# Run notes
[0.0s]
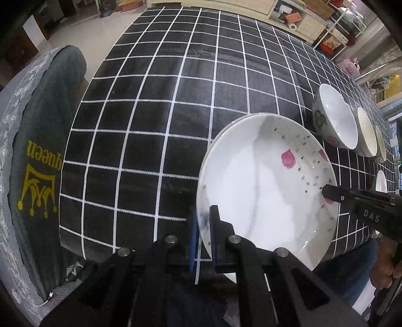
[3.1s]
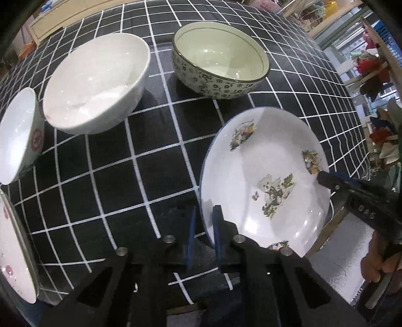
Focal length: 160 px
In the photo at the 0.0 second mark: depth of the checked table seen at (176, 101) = 0.187m
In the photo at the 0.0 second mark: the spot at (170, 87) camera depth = 0.189m
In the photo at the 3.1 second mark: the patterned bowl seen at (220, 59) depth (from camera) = 0.171m
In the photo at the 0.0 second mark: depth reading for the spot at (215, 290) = 0.151m
